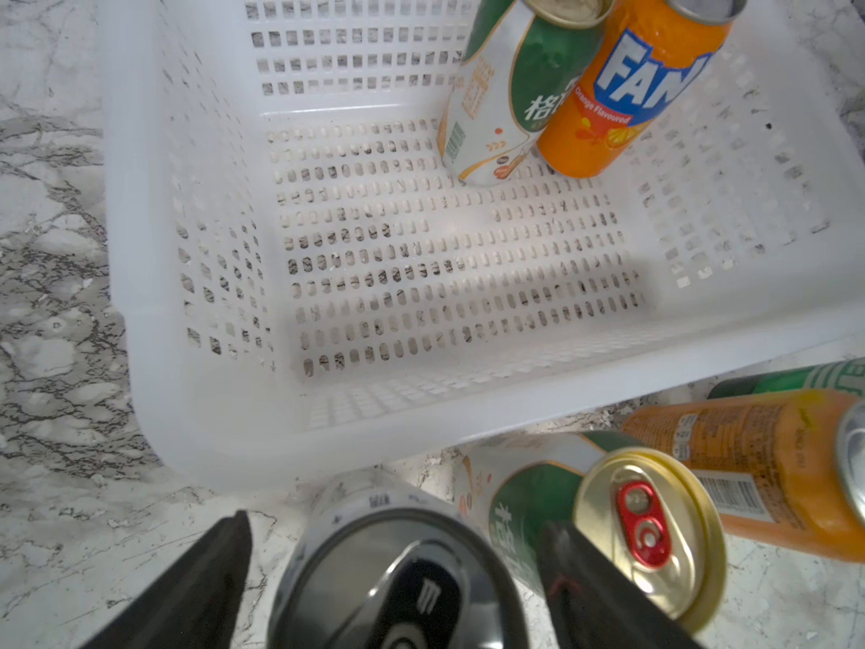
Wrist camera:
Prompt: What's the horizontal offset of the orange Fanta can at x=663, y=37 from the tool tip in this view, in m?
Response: Right by 0.137 m

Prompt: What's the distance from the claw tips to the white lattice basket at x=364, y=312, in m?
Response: About 0.152 m

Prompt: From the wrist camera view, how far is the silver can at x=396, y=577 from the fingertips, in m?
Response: About 0.019 m

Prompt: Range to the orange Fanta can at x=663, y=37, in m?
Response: About 0.184 m

